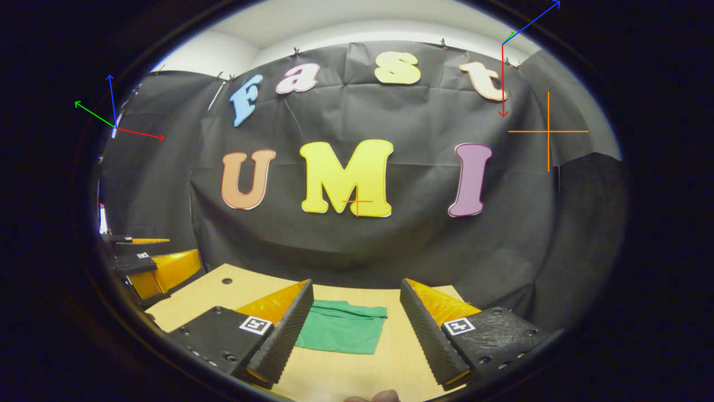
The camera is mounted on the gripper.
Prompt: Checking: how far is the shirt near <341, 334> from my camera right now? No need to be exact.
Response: 40 centimetres

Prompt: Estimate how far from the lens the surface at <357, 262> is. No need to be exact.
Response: 69 centimetres

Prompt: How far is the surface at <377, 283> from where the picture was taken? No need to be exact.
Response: 70 centimetres

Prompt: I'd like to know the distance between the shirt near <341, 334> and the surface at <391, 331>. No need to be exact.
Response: 15 centimetres

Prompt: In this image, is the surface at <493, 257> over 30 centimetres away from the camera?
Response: yes

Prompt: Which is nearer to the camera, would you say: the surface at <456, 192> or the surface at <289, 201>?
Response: the surface at <456, 192>

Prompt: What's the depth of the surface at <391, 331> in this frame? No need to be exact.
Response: 42 centimetres

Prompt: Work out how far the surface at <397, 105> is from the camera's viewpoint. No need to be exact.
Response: 59 centimetres

